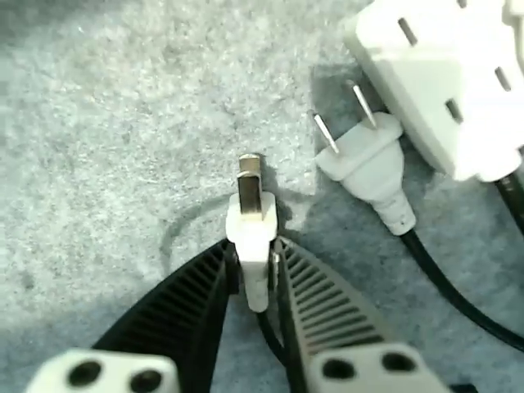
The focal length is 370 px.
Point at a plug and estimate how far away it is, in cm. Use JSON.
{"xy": [251, 221], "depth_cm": 10.7}
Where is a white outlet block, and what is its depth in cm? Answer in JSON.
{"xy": [437, 57], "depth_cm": 7.7}
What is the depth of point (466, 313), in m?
0.135
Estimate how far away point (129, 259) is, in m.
0.124
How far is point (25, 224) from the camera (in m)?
0.118
